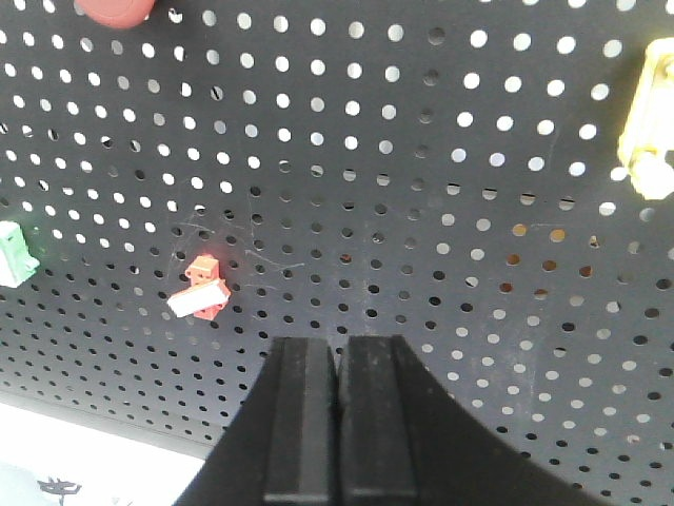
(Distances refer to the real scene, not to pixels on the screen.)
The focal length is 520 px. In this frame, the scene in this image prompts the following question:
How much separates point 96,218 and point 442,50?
8.41 inches

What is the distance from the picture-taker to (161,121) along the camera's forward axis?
259mm

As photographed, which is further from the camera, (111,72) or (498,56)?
(111,72)

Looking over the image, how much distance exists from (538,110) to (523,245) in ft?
0.20

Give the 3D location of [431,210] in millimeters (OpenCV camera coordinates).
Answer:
(44, -13, 244)

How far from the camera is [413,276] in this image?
264 millimetres

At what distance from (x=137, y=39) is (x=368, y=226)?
5.39 inches

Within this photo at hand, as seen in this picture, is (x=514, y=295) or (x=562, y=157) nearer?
(x=562, y=157)

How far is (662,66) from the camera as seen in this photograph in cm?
18.2

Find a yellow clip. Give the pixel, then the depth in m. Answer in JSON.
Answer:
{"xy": [648, 120], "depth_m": 0.186}

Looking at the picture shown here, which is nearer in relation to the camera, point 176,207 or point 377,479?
point 377,479

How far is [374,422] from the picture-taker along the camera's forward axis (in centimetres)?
7.8

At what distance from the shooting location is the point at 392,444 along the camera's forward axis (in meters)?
0.07

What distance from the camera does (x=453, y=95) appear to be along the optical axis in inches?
8.56

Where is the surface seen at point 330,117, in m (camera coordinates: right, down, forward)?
(-0.003, -0.054, 0.235)

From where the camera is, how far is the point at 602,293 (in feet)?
0.80

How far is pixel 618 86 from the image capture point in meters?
0.20

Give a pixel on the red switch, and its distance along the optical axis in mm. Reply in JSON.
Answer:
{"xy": [201, 290], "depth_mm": 283}
